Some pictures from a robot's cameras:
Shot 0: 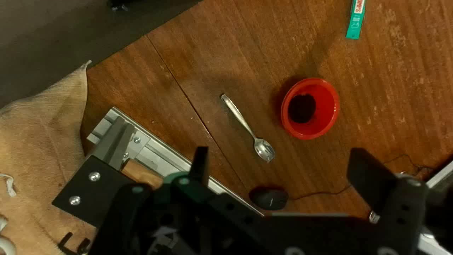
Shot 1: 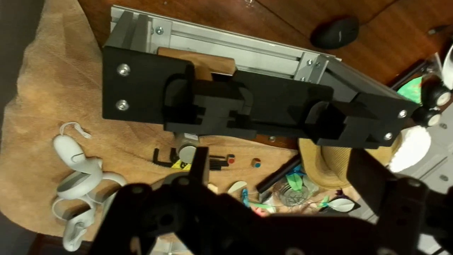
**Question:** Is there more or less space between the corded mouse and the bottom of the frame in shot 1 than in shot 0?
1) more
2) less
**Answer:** 1) more

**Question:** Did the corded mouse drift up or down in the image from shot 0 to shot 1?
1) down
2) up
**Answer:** 2) up

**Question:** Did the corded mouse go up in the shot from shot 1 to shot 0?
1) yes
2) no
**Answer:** 2) no

